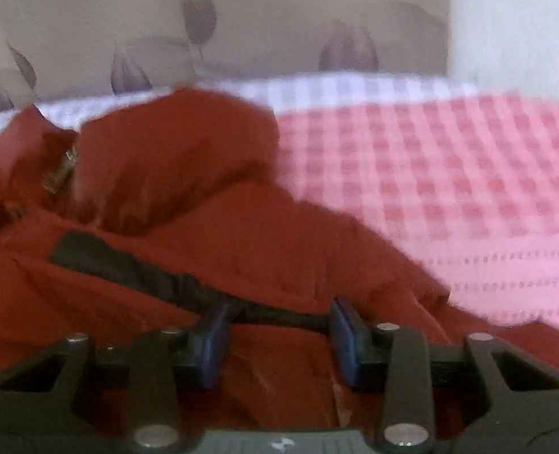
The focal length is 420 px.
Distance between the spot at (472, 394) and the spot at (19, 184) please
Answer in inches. ~10.5 in
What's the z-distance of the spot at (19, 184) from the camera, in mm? ~236 mm
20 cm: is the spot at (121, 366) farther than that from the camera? nope
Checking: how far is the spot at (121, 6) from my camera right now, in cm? ~35.4 cm
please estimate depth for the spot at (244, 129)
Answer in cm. ~24.0 cm
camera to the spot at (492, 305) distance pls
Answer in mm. ~196 mm
